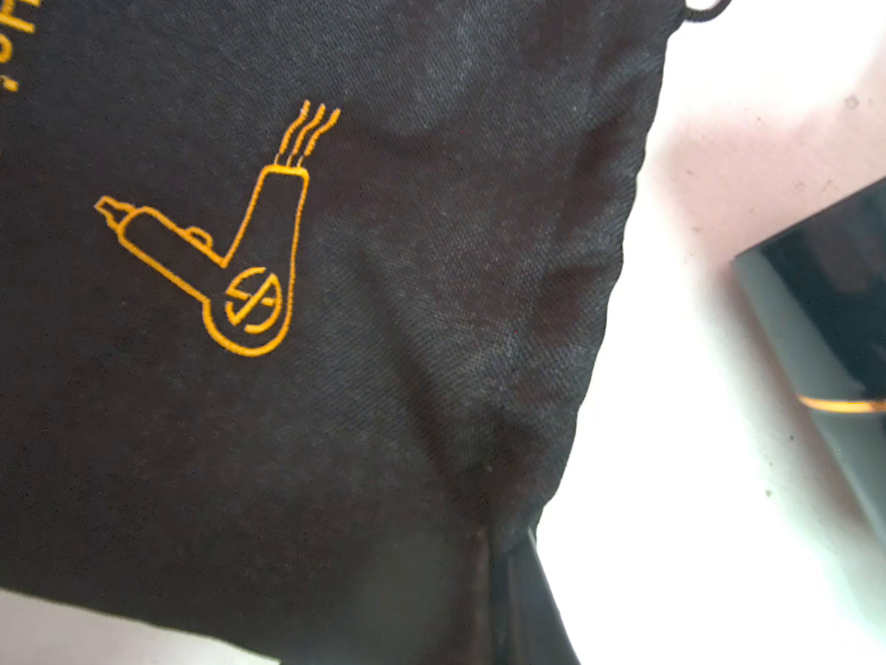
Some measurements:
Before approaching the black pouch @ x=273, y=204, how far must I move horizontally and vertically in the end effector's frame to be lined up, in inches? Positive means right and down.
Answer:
-2.6, -2.4
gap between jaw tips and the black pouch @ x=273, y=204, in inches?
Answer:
4.2
